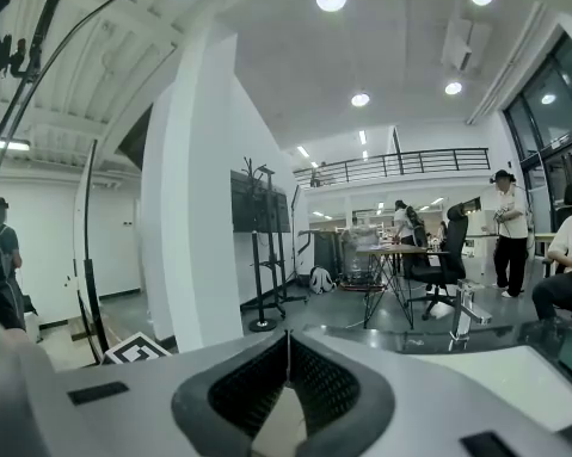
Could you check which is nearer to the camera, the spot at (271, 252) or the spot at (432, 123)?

The spot at (271, 252).

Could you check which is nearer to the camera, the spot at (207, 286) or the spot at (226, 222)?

The spot at (207, 286).

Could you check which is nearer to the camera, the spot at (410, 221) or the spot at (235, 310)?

The spot at (235, 310).

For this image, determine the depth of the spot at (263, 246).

~2.31 m.

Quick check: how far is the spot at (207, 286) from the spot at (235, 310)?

~0.21 m.

